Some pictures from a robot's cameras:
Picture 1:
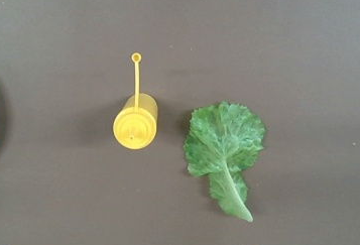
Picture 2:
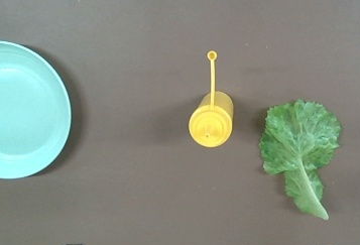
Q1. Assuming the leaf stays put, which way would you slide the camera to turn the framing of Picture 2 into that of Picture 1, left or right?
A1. right

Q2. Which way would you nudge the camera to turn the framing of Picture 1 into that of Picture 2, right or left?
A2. left

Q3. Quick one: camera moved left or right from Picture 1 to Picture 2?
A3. left

